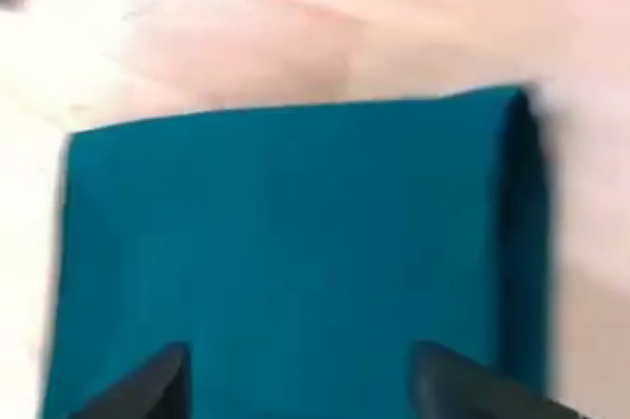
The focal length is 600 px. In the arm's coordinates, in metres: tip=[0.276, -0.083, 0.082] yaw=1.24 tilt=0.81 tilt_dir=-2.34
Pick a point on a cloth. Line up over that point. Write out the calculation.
Cloth: pixel (301, 236)
Spot straight below the gripper: (494, 323)
Gap right in the picture ≈ -0.069 m
Gap up in the picture ≈ 0.025 m
Picture right, in the arm's axes = (cos(yaw), sin(yaw)) = (cos(1.24), sin(1.24)) = (0.325, 0.946)
Picture up, in the arm's axes = (-sin(yaw), cos(yaw)) = (-0.946, 0.325)
Move = gap right × picture right + gap up × picture up = -0.069 × (0.325, 0.946) + 0.025 × (-0.946, 0.325) = (-0.046, -0.057) m
Target = tip + move = (0.276, -0.083) + (-0.046, -0.057) = (0.230, -0.140) m
Length of the move = √((-0.046)² + (-0.057)²) = 0.073 m
Lined up before the move (within 0.02 m)? 0.073 ≥ 0.02, so no
